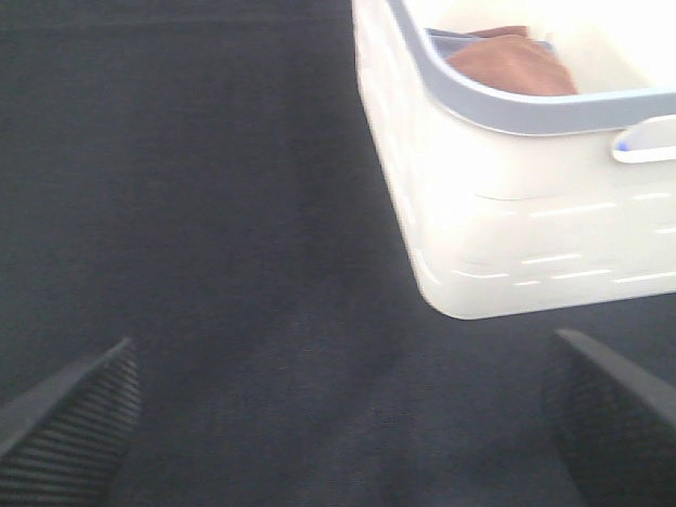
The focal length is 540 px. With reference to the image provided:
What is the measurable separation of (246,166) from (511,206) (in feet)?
0.949

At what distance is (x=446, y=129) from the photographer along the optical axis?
0.887 feet

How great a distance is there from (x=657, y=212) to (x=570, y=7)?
326mm

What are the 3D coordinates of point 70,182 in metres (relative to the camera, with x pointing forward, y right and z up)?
(0.499, -0.245, 0.065)

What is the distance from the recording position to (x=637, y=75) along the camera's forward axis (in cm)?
46.3

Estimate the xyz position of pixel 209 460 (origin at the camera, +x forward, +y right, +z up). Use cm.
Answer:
(35.0, -8.1, -13.1)

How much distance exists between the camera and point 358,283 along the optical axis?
43.0 cm

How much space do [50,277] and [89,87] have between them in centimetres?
25.3

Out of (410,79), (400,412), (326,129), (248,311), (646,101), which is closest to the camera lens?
(646,101)

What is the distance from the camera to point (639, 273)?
37.8cm

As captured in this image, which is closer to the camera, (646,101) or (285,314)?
(646,101)

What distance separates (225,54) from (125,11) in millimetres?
169

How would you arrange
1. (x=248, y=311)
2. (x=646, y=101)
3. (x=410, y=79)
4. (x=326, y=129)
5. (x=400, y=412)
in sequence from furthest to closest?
1. (x=326, y=129)
2. (x=248, y=311)
3. (x=400, y=412)
4. (x=410, y=79)
5. (x=646, y=101)

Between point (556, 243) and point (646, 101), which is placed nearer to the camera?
point (646, 101)

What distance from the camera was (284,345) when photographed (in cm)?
39.8

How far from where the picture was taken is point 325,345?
15.66 inches

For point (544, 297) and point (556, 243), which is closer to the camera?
point (556, 243)

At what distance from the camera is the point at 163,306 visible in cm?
41.9

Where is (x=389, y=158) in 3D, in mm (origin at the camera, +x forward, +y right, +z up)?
(458, 44, 81)

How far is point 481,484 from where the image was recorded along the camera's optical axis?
1.115 feet

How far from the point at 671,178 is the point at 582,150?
0.066m

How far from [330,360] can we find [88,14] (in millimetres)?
563

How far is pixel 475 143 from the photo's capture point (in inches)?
10.30
